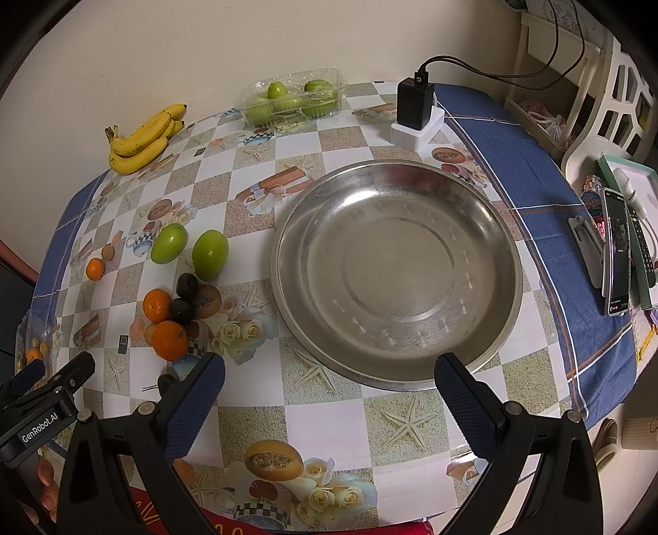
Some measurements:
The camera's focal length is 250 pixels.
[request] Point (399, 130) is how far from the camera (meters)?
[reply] Around 0.29 meters.
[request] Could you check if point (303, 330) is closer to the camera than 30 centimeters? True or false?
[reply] True
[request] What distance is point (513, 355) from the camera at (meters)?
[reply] It's 0.19 meters away.
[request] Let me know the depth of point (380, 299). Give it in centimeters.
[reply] The camera is 23 centimeters from point (380, 299).
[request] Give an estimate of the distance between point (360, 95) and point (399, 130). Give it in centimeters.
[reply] 19 centimeters or so.
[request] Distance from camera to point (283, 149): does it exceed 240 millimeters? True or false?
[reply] True
